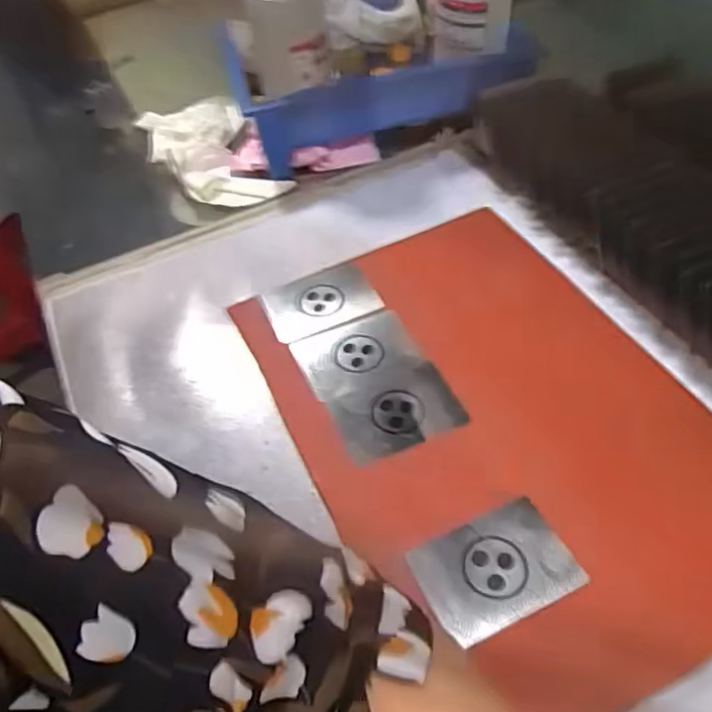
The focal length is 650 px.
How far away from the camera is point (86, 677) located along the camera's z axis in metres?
0.213

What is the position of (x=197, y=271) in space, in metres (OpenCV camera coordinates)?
(-0.143, -0.077, 0.586)

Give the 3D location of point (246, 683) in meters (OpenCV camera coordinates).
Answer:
(-0.038, 0.113, 0.225)

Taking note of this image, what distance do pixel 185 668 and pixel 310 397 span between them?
0.272 meters

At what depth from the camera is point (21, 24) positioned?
1.450 m

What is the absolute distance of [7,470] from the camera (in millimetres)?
200

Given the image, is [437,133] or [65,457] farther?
[437,133]

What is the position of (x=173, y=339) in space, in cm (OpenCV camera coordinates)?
(-15.2, -1.4, 54.0)

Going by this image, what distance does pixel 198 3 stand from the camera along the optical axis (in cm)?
106.5

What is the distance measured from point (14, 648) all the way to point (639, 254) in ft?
1.414

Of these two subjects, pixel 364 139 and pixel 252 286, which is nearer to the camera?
pixel 252 286

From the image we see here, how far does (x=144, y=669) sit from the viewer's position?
221 mm

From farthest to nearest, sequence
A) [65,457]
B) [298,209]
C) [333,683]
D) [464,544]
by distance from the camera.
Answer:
[298,209] → [464,544] → [333,683] → [65,457]

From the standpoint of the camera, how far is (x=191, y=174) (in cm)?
68.9

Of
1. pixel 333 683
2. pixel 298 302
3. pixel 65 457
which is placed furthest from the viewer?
pixel 298 302

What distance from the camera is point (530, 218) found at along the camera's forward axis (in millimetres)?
614

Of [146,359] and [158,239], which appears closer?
[146,359]

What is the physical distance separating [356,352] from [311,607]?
0.281 meters

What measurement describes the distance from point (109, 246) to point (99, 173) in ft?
0.524

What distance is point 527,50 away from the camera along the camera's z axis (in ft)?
2.110

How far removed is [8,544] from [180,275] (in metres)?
0.413

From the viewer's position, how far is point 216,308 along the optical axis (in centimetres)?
55.6

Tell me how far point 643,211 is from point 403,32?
0.424 metres
